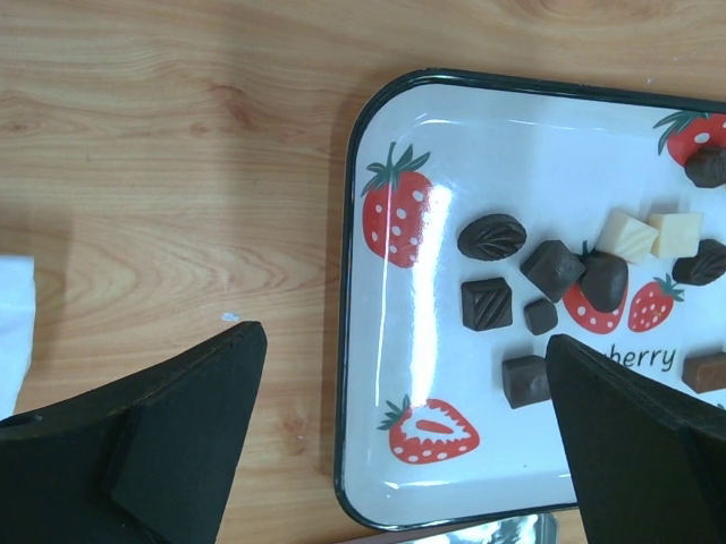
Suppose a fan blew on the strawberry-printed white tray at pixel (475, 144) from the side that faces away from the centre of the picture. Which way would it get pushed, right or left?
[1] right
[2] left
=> [2] left
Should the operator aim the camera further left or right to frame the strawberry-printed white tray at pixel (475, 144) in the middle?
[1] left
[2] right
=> [2] right
